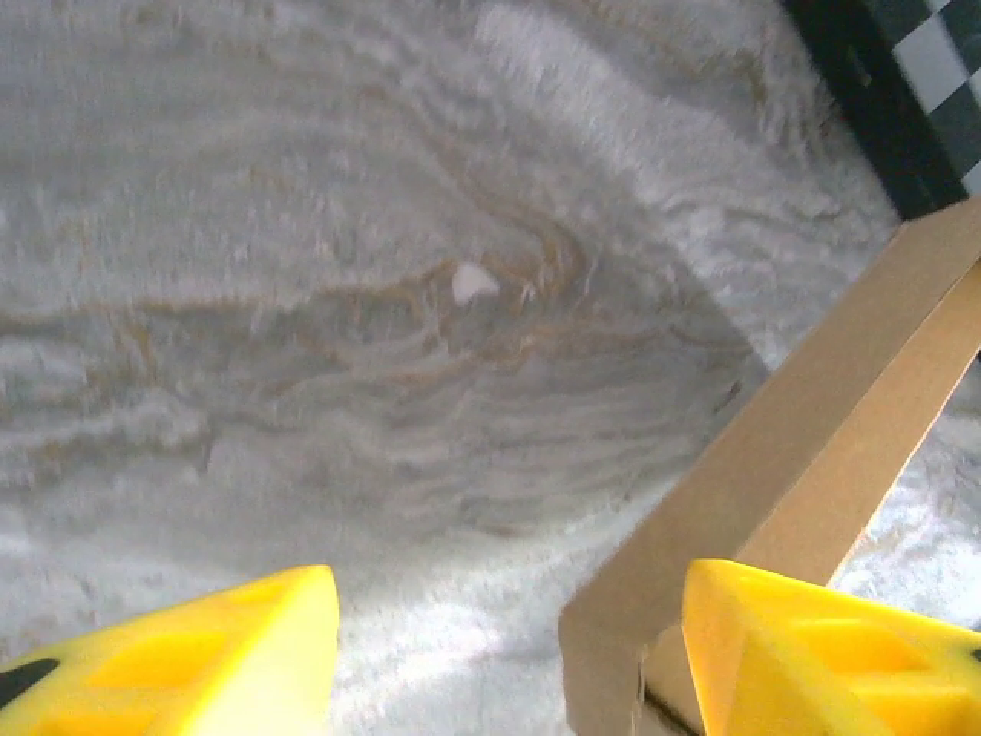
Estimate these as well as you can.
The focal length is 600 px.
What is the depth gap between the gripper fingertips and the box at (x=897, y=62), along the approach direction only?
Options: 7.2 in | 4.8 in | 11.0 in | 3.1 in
11.0 in
